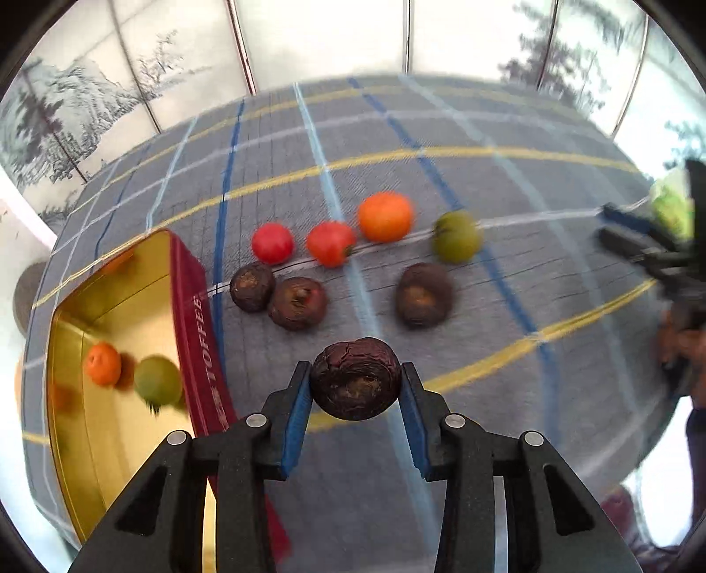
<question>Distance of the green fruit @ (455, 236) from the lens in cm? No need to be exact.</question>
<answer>17 centimetres</answer>
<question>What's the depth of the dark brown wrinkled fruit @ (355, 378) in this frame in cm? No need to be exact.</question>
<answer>10 centimetres</answer>
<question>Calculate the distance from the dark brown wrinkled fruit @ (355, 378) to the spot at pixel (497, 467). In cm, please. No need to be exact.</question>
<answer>6 centimetres</answer>
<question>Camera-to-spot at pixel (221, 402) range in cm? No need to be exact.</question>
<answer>14 centimetres</answer>
